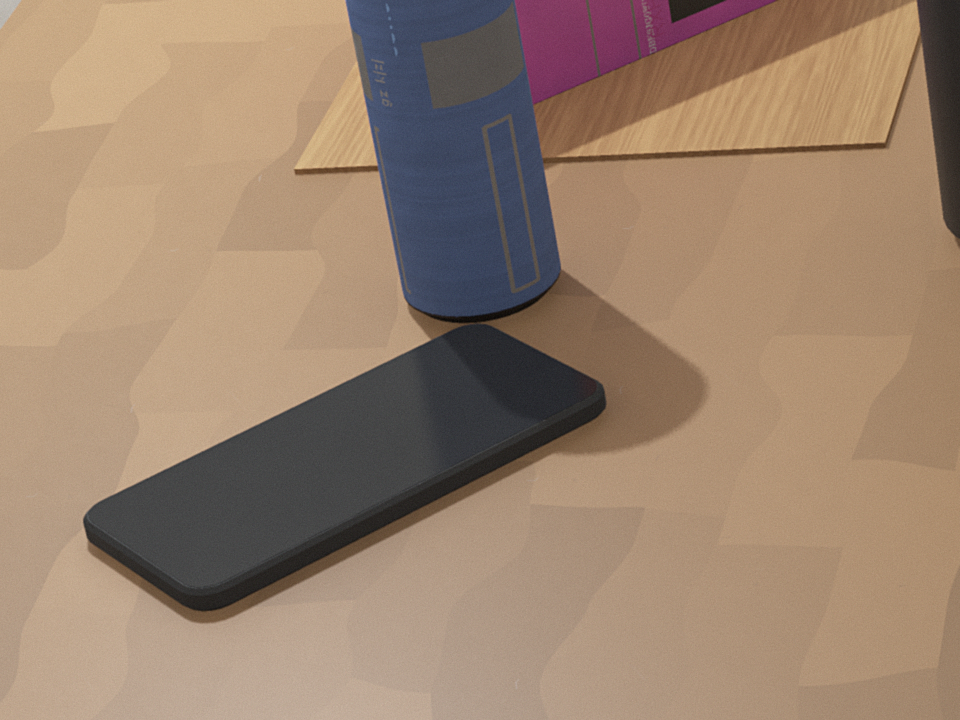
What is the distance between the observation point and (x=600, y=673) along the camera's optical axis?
3.619 feet

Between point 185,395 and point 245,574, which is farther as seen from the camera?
point 185,395

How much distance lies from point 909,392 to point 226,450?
0.211 meters

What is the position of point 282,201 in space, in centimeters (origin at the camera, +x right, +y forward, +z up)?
(-7.0, 140.1, 5.6)

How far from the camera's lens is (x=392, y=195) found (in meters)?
1.283

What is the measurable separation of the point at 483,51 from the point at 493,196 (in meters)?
0.050

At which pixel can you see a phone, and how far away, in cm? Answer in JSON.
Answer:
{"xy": [341, 465], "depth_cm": 121.2}

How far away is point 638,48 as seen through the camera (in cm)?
144.8

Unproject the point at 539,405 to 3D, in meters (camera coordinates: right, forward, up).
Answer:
(0.018, 1.225, -0.014)

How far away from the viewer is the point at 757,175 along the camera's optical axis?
4.453ft

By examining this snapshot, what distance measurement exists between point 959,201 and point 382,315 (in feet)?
0.635

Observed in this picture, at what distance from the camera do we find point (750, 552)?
1.145 m

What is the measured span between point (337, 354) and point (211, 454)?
0.257ft

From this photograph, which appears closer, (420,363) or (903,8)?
(420,363)

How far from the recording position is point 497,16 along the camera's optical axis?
4.108 feet

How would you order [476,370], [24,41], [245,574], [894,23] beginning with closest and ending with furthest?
[245,574] < [476,370] < [894,23] < [24,41]

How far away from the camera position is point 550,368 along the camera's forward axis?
4.082ft

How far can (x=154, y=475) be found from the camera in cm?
122.6
